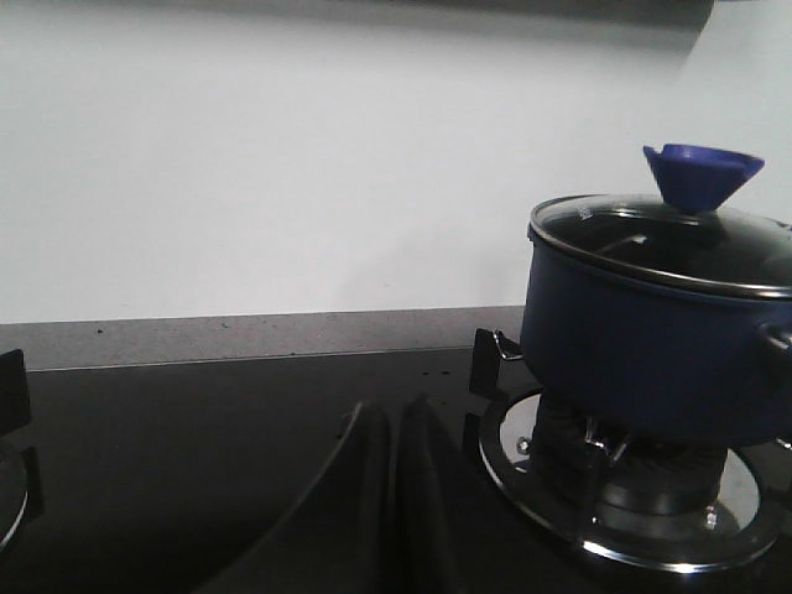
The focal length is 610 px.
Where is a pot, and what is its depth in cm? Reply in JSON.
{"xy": [658, 316], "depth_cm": 27.0}
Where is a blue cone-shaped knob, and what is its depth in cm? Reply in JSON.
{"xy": [697, 178], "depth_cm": 30.2}
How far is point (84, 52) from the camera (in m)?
0.464
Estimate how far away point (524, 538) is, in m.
0.072
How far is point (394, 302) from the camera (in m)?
0.604
